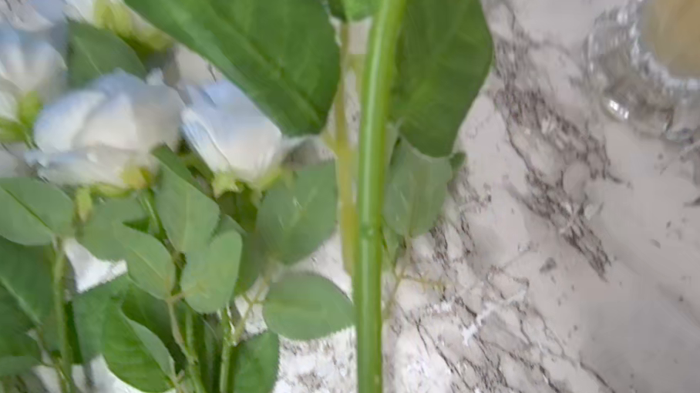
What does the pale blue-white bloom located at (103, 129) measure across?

6.8 cm.

